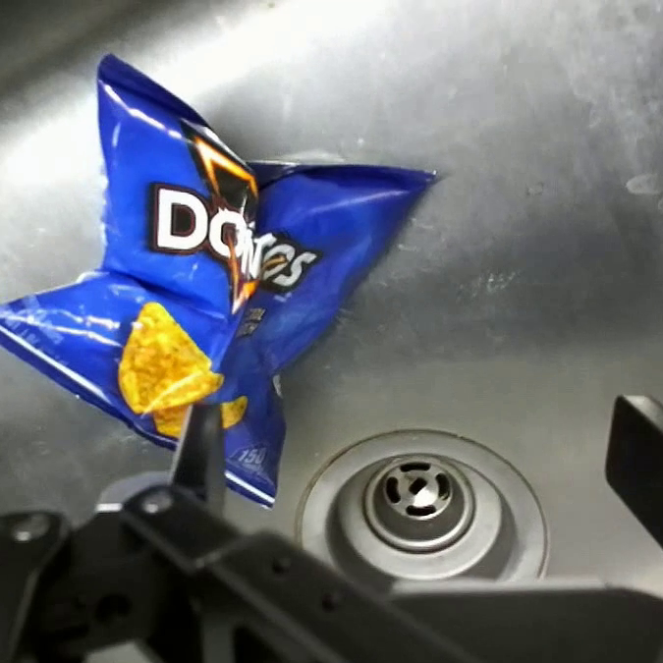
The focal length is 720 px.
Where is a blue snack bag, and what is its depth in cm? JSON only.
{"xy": [247, 244], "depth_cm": 24.7}
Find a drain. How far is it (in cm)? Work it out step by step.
Pixel: (420, 512)
Edges: (298, 514), (535, 500)
Apparent span = sqrt((535 - 298)^2 + (514 - 500)^2) = 237 px
Actual span: about 10.9 cm
Depth = focal length * actual span / apparent span = 720 * 10.9 / 237 = 33.1 cm
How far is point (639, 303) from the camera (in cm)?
28.4
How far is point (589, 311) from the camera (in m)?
0.288
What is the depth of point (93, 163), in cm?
29.6
